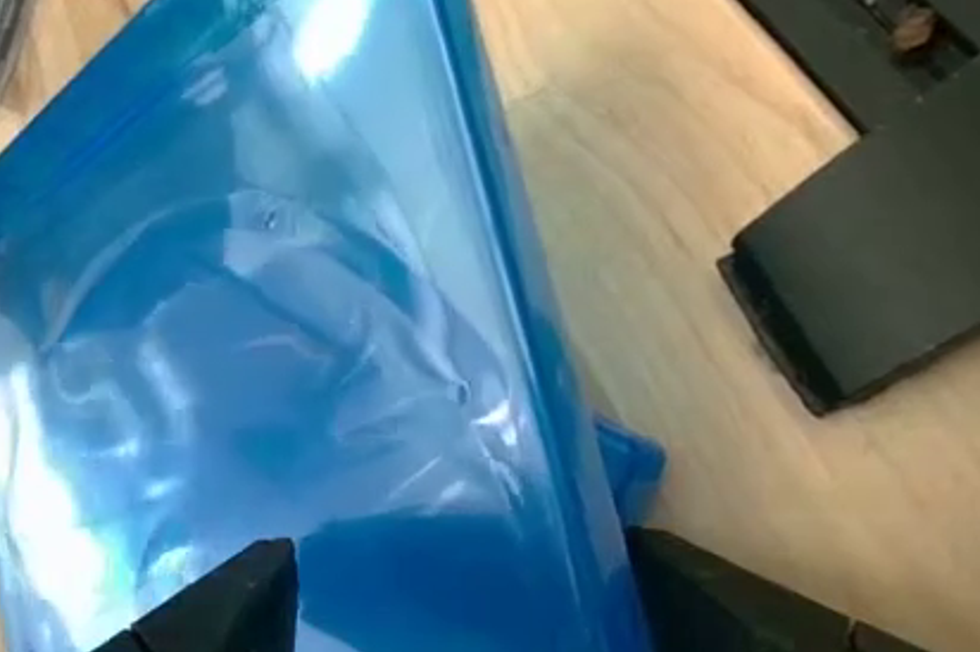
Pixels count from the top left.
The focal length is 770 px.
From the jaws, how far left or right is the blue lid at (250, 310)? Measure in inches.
left 1.2 inches
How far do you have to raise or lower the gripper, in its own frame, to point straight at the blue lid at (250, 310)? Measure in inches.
up 1.1 inches
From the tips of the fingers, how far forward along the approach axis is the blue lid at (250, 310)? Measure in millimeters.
26 millimeters
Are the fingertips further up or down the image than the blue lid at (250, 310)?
down
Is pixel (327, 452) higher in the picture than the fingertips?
yes
